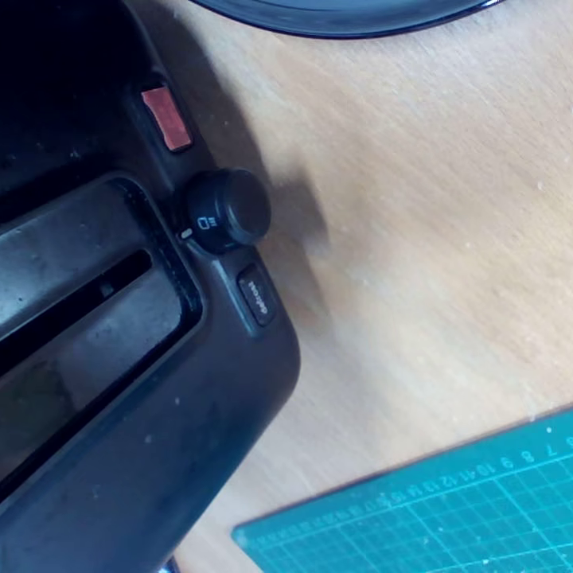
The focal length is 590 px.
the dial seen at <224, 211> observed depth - 24.3 cm
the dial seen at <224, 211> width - 3.6 cm
